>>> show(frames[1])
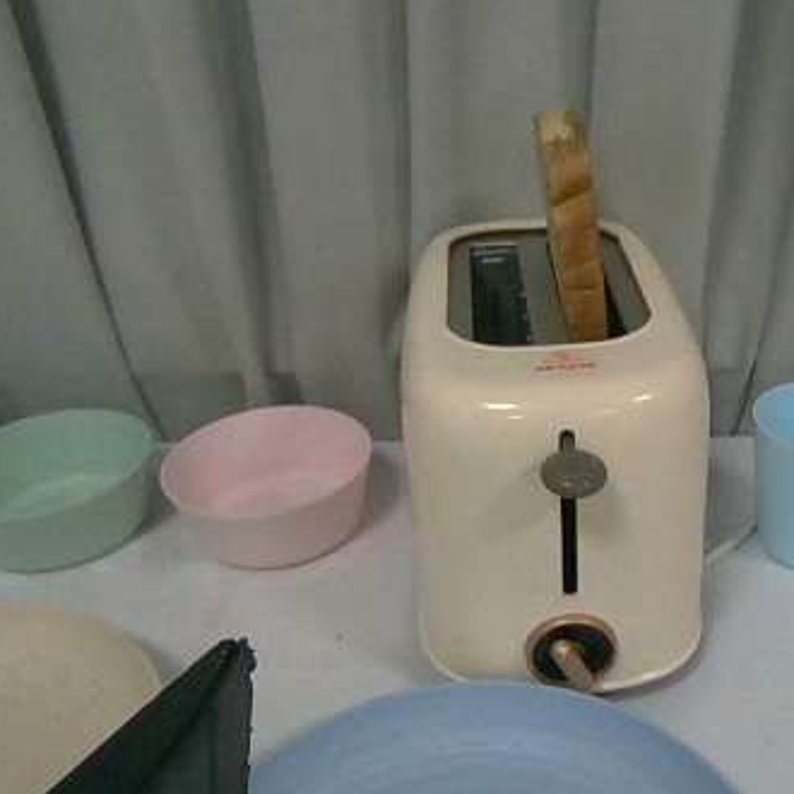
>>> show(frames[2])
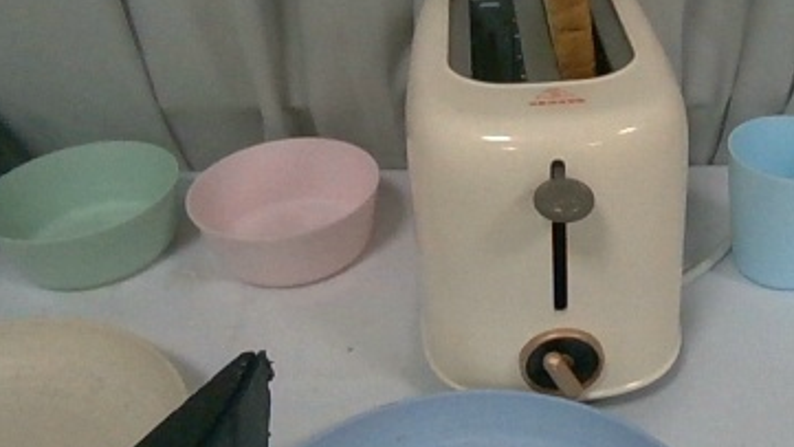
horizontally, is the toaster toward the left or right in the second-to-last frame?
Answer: right
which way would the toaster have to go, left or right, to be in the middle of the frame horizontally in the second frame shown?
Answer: left
